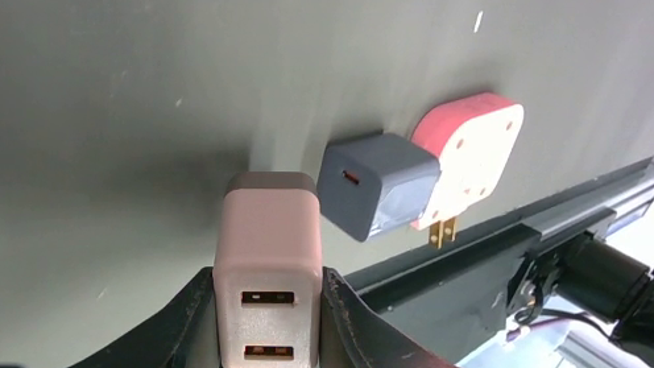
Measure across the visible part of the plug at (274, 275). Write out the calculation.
True span ≈ 2.5 cm
Edge pixels: (212, 275), (321, 275)
Span in pixels = 321 - 212 = 109 px
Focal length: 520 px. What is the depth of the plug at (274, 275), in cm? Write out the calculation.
Depth = focal length × true span / span in pixels = 520 × 2.5 / 109 = 11.9 cm
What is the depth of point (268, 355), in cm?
13.5
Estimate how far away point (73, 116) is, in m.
0.119
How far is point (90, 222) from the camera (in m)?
0.137
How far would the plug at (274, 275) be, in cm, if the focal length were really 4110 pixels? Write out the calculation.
Depth = focal length × true span / span in pixels = 4110 × 2.5 / 109 = 94.3 cm
